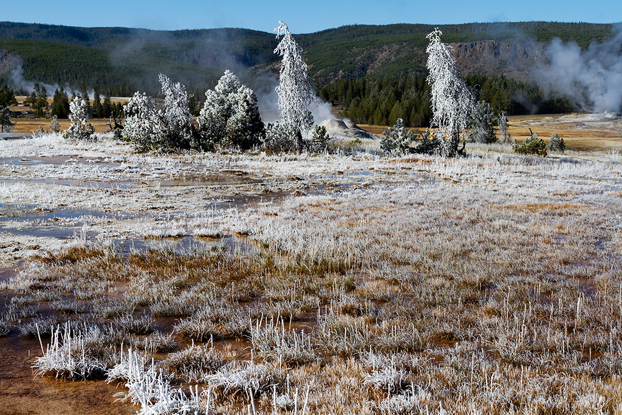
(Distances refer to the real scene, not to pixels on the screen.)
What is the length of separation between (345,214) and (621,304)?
22.8 ft

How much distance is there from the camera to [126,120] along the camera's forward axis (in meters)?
37.8

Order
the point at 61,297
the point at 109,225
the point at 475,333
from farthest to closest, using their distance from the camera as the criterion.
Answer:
the point at 109,225
the point at 61,297
the point at 475,333

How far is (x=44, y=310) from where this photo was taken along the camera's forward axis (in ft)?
17.8

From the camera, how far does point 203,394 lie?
11.5 ft

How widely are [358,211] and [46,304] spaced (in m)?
7.90

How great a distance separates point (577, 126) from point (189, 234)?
8989 centimetres

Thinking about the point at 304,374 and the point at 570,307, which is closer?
the point at 304,374

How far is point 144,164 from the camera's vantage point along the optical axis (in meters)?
25.4

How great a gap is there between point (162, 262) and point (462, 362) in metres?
5.28

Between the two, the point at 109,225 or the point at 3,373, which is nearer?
the point at 3,373

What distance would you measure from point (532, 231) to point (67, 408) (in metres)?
9.06

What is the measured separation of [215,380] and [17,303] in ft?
11.6

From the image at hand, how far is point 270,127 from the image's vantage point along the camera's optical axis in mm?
31062

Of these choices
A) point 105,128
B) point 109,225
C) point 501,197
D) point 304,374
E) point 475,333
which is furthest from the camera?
point 105,128

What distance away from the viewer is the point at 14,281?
20.8ft

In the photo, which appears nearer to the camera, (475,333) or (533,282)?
(475,333)

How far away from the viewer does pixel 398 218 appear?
10.6 m

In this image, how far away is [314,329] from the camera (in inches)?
192

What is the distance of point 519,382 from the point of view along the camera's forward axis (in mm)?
3582

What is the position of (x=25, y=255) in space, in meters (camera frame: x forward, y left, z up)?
(7.69, 5.22, -0.88)

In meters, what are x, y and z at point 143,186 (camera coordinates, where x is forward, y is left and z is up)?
(17.05, 6.81, 0.84)

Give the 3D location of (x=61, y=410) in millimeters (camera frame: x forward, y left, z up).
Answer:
(3457, 2055, -1668)
